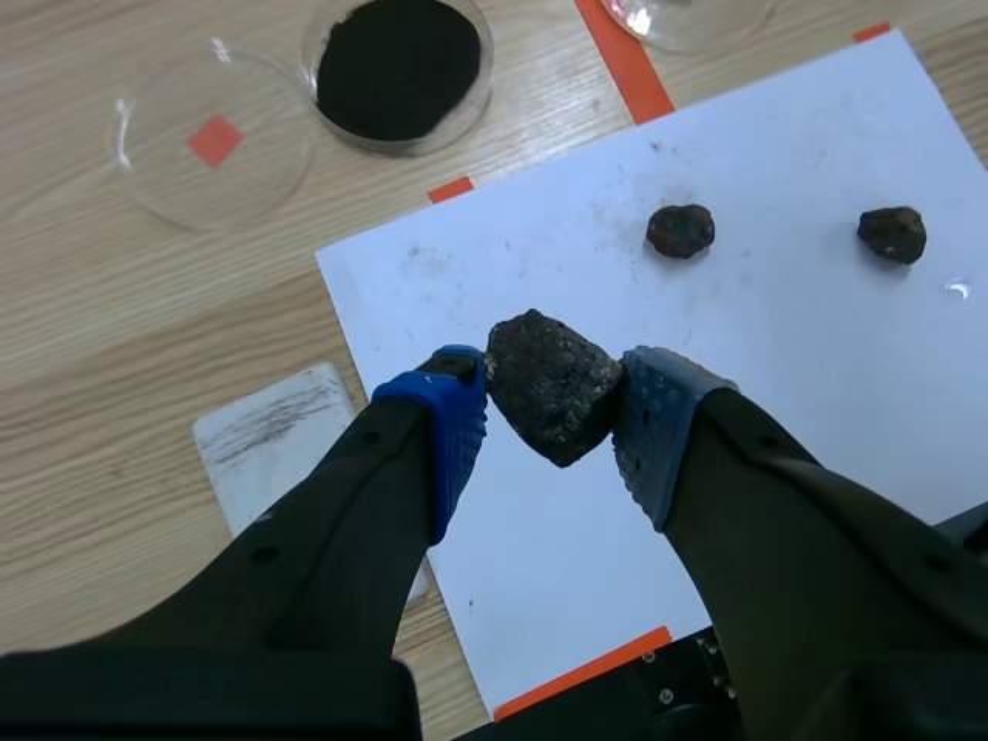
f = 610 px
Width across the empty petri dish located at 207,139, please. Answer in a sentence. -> The empty petri dish located at 207,139 is roughly 0.092 meters across.
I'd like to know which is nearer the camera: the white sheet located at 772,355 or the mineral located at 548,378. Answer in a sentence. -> Of the white sheet located at 772,355 and the mineral located at 548,378, the one in front from the camera's view is the mineral.
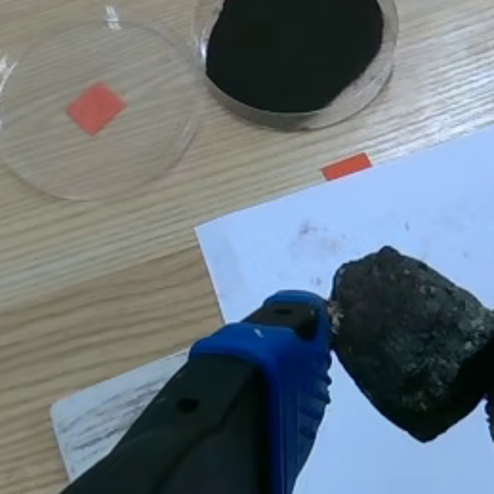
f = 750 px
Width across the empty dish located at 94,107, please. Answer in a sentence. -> The empty dish located at 94,107 is roughly 0.092 meters across.
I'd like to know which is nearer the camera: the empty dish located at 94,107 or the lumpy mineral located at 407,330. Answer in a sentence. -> Of the empty dish located at 94,107 and the lumpy mineral located at 407,330, the one in front from the camera's view is the lumpy mineral.
